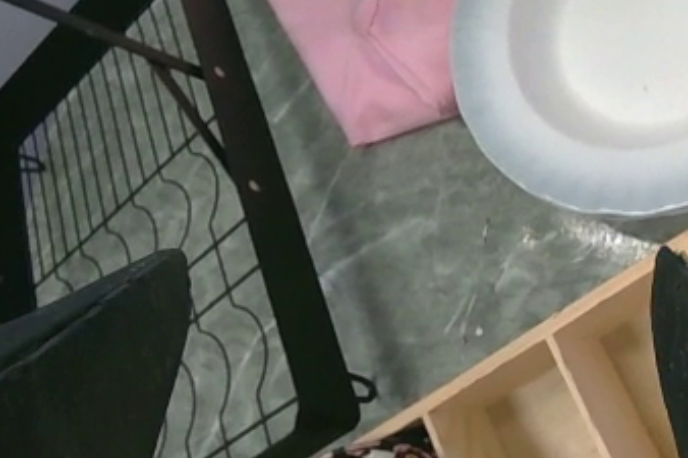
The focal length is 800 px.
Is the white plate at (668,15) on the gripper's right or left side? Reply in plain English.
=> To grasp the white plate at (668,15), the jaws have to slide right.
Current distance from fingertips to the wooden compartment tray at (552,436)? I need it in centimetres. Reply in plain English.
=> The gap between the jaw tips and the wooden compartment tray at (552,436) is about 28.2 centimeters.
Tell me how much farther the gripper must advance to line up with the white plate at (668,15). I need it in centimetres. Reply in plain English.
=> To be level with the white plate at (668,15), the gripper must still advance 23.3 centimeters.
